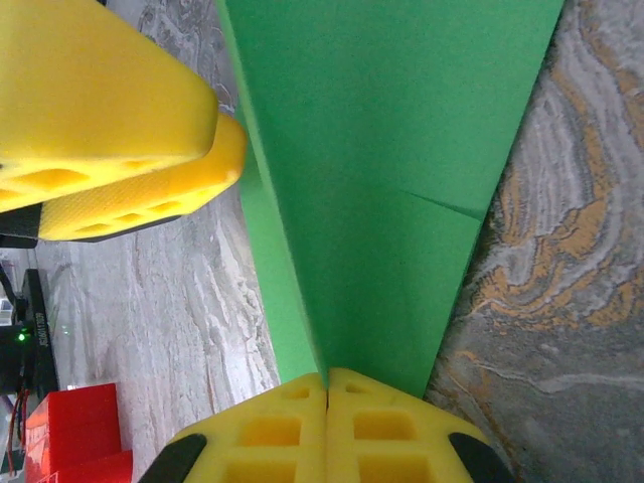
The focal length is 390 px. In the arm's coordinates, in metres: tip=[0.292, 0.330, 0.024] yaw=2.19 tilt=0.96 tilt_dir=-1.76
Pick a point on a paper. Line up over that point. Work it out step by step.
Paper: pixel (392, 171)
Spot straight below the gripper: (350, 386)
Offset right in the picture ≈ 0.022 m
Offset up in the picture ≈ 0.050 m
Picture right, in the arm's axes = (cos(yaw), sin(yaw)) = (cos(2.19), sin(2.19)) = (-0.580, 0.814)
Picture up, in the arm's axes = (-sin(yaw), cos(yaw)) = (-0.814, -0.580)
Move = offset right × picture right + offset up × picture up = 0.022 × (-0.580, 0.814) + 0.050 × (-0.814, -0.580) = (-0.053, -0.011) m
Target = tip + move = (0.292, 0.330) + (-0.053, -0.011) = (0.239, 0.319) m
Length of the move = √((-0.053)² + (-0.011)²) = 0.054 m
Lined up to begin with (within 0.02 m)? 0.054 ≥ 0.02, so no
